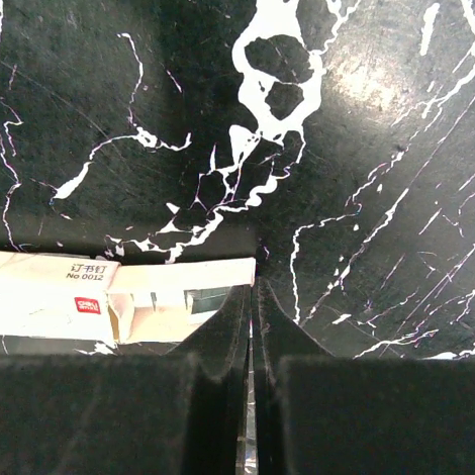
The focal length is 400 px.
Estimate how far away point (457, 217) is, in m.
0.132
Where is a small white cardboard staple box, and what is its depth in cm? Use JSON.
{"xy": [5, 293], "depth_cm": 13.3}
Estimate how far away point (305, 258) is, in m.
0.146
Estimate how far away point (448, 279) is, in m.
0.153
